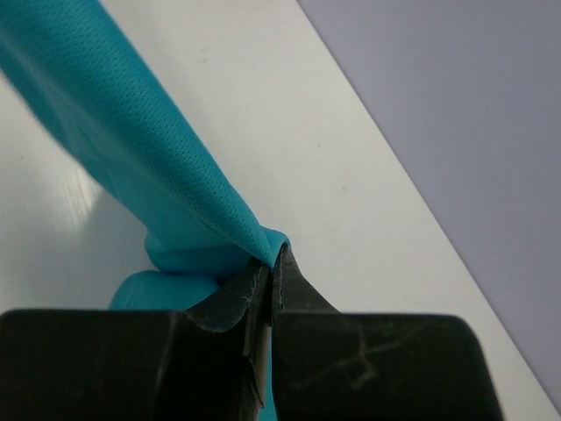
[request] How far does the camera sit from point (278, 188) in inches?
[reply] About 19.3 inches
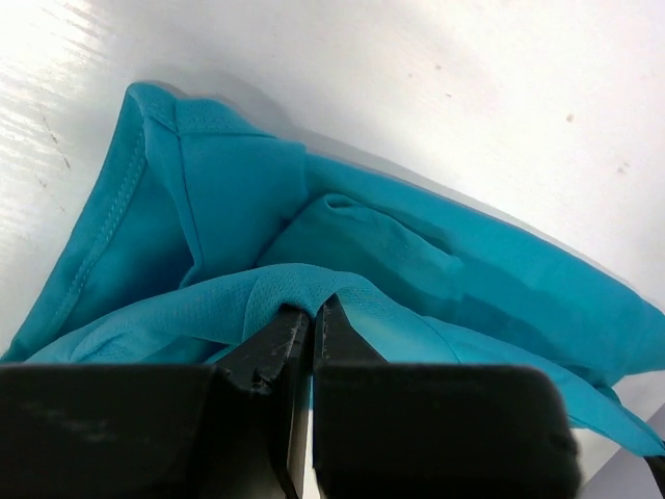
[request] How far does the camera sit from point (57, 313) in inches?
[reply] About 6.7 inches
